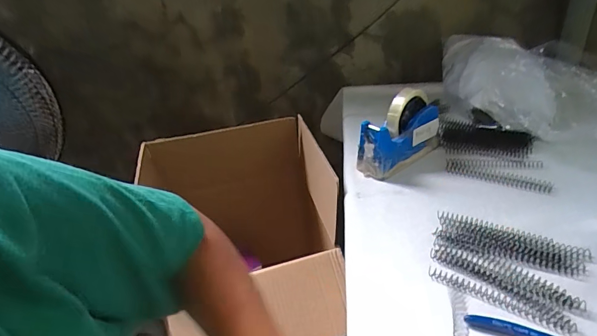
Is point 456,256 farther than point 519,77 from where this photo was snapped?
No

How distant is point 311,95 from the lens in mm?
1072

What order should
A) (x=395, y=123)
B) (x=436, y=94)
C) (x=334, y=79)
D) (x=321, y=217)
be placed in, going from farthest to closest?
(x=334, y=79)
(x=436, y=94)
(x=321, y=217)
(x=395, y=123)

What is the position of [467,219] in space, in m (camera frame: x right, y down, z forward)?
(0.232, 0.070, 0.484)

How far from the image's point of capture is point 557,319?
353mm

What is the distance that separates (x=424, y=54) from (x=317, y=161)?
53.5 cm

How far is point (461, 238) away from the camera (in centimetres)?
45.9

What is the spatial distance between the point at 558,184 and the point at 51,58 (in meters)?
1.252

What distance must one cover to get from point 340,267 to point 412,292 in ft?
0.733

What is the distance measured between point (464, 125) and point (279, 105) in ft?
1.941

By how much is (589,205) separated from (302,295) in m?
0.450

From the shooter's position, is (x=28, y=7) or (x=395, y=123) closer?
(x=395, y=123)

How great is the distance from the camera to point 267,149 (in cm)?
82.7

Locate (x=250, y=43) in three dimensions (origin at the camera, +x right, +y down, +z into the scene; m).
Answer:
(-0.127, -0.343, 1.050)

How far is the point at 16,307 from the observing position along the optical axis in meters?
0.181

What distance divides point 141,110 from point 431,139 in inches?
34.64

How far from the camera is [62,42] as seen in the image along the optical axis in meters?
1.072

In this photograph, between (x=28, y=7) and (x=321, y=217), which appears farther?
(x=28, y=7)

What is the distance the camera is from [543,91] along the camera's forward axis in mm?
624

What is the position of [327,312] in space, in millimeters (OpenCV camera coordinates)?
(50, 238, 602)

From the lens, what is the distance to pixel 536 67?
23.78 inches

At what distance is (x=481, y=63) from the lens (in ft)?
2.112

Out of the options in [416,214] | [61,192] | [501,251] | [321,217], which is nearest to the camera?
[61,192]
